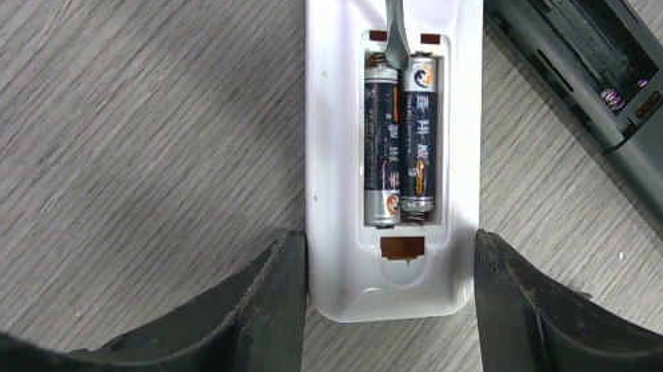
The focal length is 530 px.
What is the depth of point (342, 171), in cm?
13.9
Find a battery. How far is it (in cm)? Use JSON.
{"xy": [380, 78], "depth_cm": 13.8}
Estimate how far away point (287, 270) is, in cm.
11.3
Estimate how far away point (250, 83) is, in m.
0.147
